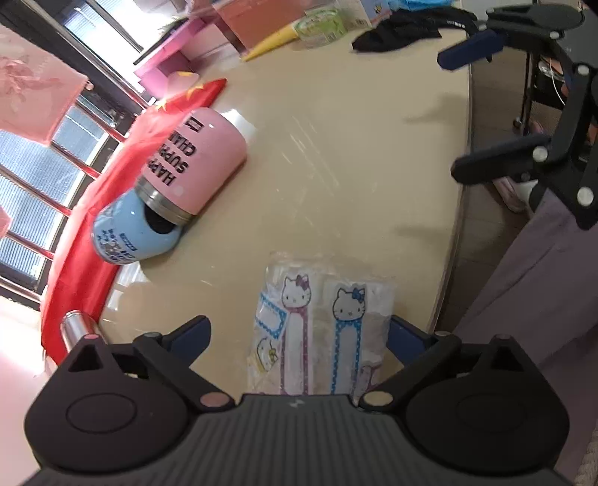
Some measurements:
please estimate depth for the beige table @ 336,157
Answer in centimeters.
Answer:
23.5
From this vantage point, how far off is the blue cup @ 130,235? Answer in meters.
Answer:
0.247
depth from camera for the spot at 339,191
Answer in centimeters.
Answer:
21.8
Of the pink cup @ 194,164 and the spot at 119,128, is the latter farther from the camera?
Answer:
yes
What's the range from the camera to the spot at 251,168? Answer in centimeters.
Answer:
28.5
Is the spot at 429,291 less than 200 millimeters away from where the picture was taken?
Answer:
yes
